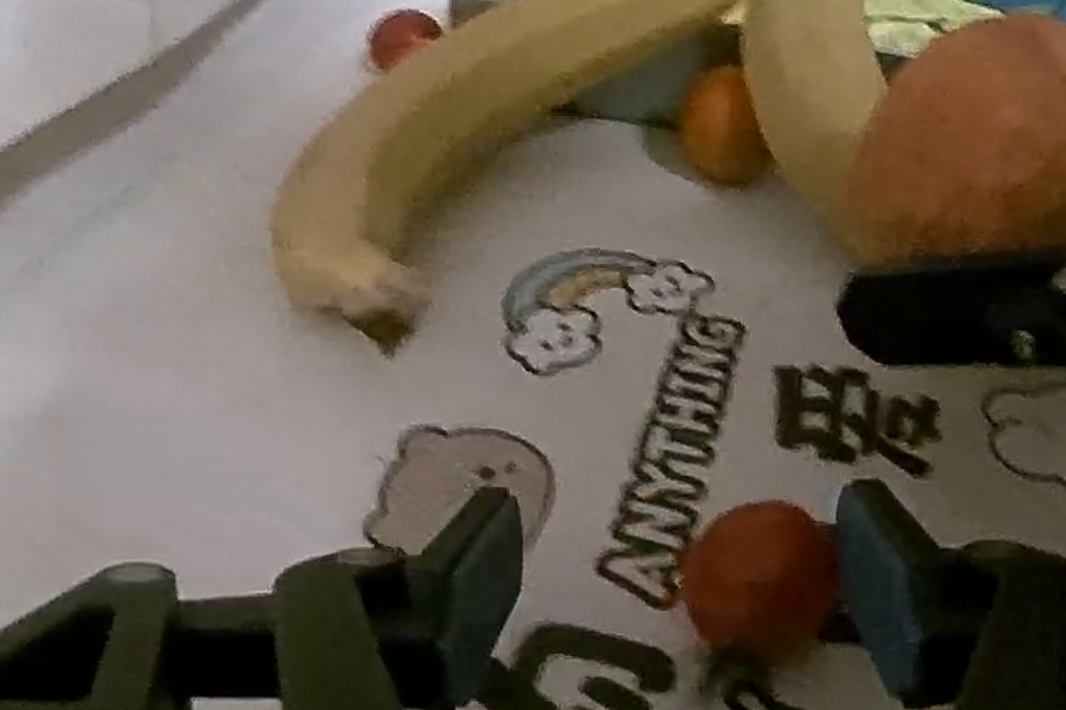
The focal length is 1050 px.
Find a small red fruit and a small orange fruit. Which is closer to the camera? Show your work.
Small red fruit: at (761, 586), depth ≈ 15.5 cm
Small orange fruit: at (722, 123), depth ≈ 29.5 cm
Compare the depths: 15.5 < 29.5
Closer: small red fruit
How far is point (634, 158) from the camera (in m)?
0.313
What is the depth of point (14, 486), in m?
0.173
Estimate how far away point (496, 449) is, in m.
0.204
